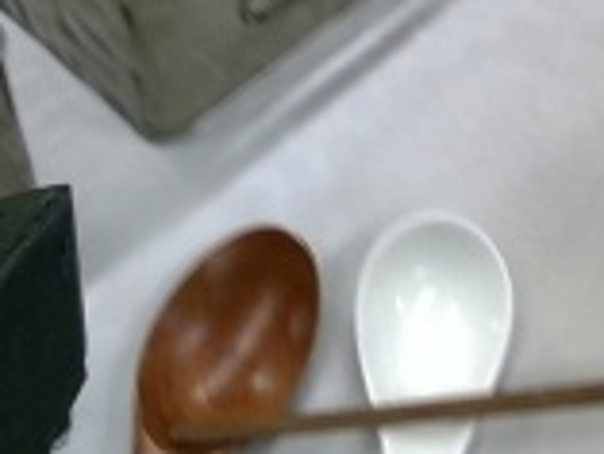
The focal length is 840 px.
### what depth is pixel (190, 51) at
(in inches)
9.2 in.

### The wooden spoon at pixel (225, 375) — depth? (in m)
0.213 m.

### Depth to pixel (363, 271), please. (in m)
0.227 m.

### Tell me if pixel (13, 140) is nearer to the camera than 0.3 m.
Yes.

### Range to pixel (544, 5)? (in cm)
30.5 cm.

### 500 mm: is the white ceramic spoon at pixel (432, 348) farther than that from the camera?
No.

